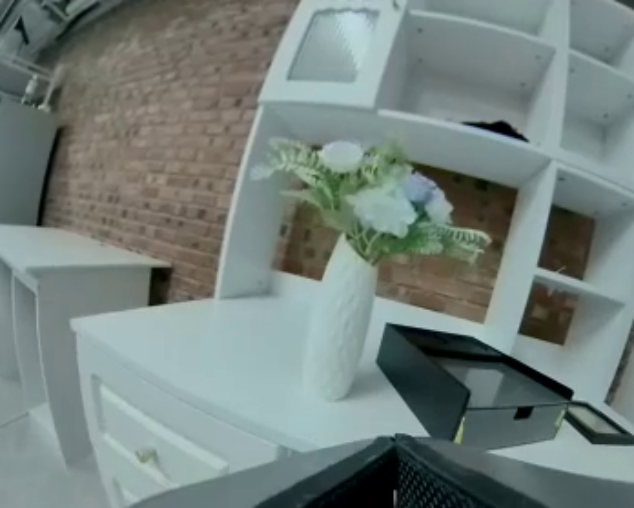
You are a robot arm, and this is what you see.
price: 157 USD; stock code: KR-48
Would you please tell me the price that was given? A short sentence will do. The price given is 157 USD.
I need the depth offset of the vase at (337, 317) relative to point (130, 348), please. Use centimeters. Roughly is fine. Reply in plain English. Something like -5 centimetres.
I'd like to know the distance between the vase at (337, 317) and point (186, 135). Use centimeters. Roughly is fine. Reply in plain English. Estimated: 120 centimetres.
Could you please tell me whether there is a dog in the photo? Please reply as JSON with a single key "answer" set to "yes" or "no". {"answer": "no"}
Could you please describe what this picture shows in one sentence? A white textured vase of artificial-looking flowers stands on a white cabinet beside an open black box, with white shelving and a brick wall behind.
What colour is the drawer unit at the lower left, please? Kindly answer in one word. White
